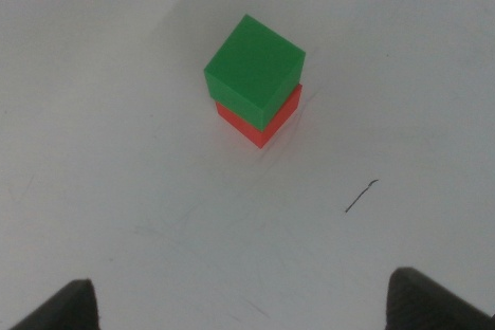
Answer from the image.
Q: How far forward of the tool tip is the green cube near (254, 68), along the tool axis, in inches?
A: 8.6
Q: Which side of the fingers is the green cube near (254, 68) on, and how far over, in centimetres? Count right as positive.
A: 1.2
